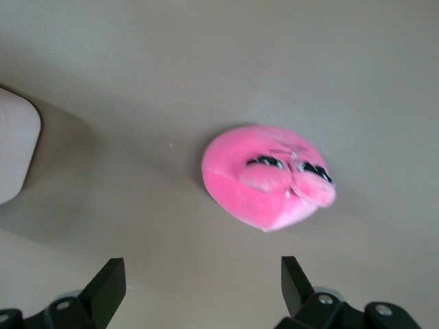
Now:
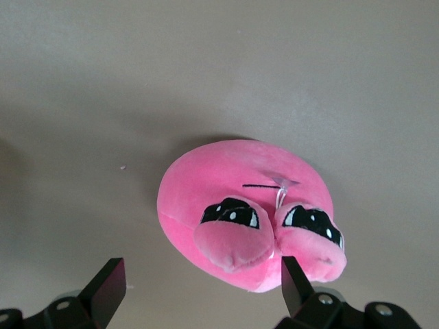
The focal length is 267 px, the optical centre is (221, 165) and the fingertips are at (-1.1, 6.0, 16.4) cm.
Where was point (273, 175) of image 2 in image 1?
[288, 146]
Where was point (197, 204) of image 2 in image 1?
[237, 161]
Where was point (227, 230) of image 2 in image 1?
[264, 168]
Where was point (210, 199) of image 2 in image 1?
[247, 157]
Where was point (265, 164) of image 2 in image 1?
[283, 139]
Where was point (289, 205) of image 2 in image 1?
[300, 161]
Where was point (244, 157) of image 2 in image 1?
[269, 134]
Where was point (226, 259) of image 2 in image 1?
[265, 181]
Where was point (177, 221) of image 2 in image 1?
[221, 174]
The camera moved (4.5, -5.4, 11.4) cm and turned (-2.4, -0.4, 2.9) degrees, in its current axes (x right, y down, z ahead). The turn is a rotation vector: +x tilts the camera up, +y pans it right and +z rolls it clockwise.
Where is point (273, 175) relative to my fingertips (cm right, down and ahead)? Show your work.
Match in image 1: (288, 146)
Lens distortion: small
Corrected for the turn = (288, 146) rotated by (2.4, 0.4, -2.9) degrees = (289, 131)
Shift in y = 131 − 175 = -44 px
Pixels from centre = 131 − 165 = -34 px
Depth = (focal length × move down − pixels from centre × move ahead) / shift = (267 × (-5.4) − (-34) × 11.4) / (-44) = (-1441.8 − (-387.6)) / (-44) = -1054.2 / (-44) = 24.0 cm
Right of the camera = (x − centre x) × depth / focal length = (273 − 221) × 24.0 / 267 = 4.7 cm
Down from the camera = (y − centre y) × depth / focal length = (175 − 165) × 24.0 / 267 = 0.9 cm
Offset = (right, down, depth) − fingertips = (4.7, 0.9, 24.0) − (-1.1, 6.0, 16.4) = (5.8, -5.1, 7.6) cm
Would the fingertips close on that exact spot? no
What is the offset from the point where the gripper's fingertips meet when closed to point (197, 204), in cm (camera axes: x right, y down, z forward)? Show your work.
Match in image 1: (237, 161)
Lens distortion: small
Corrected for the turn = (237, 161) rotated by (2.4, 0.4, -2.9) degrees = (238, 149)
Shift in y = 149 − 204 = -55 px
Pixels from centre = 149 − 165 = -16 px
Depth = (focal length × move down − pixels from centre × move ahead) / shift = (267 × (-5.4) − (-16) × 11.4) / (-55) = (-1441.8 − (-182.4)) / (-55) = -1259.4 / (-55) = 22.9 cm
Right of the camera = (x − centre x) × depth / focal length = (197 − 221) × 22.9 / 267 = -2.1 cm
Down from the camera = (y − centre y) × depth / focal length = (204 − 165) × 22.9 / 267 = 3.3 cm
Offset = (right, down, depth) − fingertips = (-2.1, 3.3, 22.9) − (-1.1, 6.0, 16.4) = (-1.0, -2.7, 6.5) cm
Would the fingertips close on that exact spot? no
